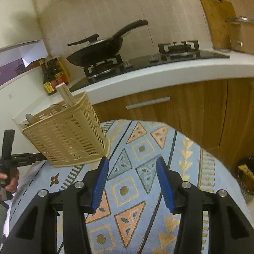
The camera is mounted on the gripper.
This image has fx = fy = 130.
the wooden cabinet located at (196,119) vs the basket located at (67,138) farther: the wooden cabinet
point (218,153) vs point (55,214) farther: point (218,153)
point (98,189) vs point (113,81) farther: point (113,81)
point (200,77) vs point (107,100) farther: point (107,100)
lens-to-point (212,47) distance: 0.64 metres
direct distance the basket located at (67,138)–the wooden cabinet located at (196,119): 0.43 metres
